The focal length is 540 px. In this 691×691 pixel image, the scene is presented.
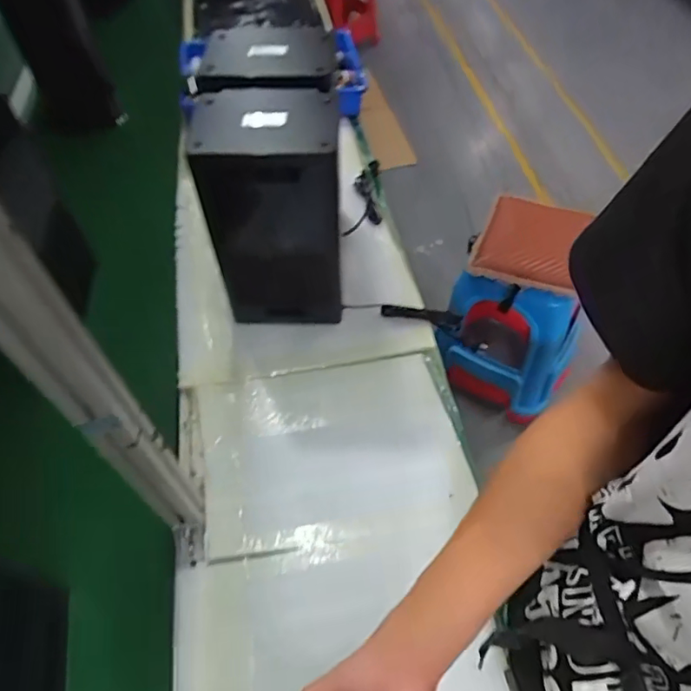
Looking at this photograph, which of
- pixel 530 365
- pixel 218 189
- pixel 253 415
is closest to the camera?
pixel 218 189

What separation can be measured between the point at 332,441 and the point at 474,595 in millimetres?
439

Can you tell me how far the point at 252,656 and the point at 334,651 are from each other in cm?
10.5

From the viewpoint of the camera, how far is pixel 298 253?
811 mm

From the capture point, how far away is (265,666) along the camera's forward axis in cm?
67.8

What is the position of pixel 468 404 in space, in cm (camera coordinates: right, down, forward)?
(37.6, 18.2, 164.6)

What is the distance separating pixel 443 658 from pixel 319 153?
0.55m

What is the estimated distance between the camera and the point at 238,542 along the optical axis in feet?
2.44

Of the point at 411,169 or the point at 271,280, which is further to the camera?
the point at 411,169

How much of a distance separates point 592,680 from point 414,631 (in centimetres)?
12.6

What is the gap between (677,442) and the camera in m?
0.27

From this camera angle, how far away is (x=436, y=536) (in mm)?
742

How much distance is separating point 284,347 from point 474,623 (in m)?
0.59

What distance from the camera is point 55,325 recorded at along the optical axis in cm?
39.7

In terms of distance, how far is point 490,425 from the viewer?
5.314 feet

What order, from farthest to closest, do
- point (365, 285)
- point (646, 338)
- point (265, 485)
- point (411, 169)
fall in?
point (411, 169)
point (365, 285)
point (265, 485)
point (646, 338)

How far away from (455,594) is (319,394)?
1.609ft

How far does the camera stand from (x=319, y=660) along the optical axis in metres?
0.69

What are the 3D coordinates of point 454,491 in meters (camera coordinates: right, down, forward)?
(0.155, 0.208, 0.766)

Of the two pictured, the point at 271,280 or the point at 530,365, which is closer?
the point at 271,280

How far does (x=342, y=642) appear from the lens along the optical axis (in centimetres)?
70.1

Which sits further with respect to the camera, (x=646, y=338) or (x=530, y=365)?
(x=530, y=365)

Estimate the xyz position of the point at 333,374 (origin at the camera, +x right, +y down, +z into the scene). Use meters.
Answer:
(-0.020, 0.048, 0.897)
